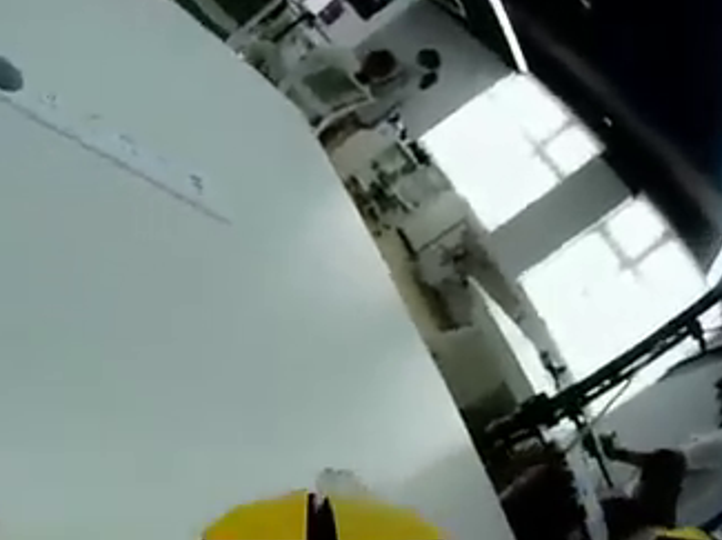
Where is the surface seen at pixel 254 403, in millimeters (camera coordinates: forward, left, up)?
(312, 73, -93)

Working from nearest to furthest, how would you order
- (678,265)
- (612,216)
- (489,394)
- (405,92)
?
(489,394) < (405,92) < (678,265) < (612,216)

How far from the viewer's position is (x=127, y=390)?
224 millimetres

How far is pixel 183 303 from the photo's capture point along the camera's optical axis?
0.310 meters

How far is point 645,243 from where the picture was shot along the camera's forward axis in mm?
4331

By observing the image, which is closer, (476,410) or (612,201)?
(476,410)

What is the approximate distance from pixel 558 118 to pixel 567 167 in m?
0.684

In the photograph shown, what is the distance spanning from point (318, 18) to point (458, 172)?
109.85 inches

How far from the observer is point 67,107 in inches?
12.12

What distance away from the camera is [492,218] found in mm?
5189

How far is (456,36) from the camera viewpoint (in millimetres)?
5922

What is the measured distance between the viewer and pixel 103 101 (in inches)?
14.15

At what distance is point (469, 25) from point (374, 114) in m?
3.500

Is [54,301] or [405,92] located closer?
[54,301]

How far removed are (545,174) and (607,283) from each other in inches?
56.81

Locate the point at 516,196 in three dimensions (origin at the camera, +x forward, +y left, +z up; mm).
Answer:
(5137, -1785, 833)

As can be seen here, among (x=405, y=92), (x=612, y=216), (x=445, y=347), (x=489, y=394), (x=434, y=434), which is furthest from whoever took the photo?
(x=612, y=216)

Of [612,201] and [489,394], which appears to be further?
[612,201]

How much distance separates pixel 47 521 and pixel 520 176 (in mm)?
5536

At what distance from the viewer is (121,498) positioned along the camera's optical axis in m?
0.178

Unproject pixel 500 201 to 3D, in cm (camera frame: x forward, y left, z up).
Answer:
(519.9, -161.1, 78.5)

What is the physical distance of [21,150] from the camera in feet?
0.787

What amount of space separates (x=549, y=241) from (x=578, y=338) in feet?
3.615
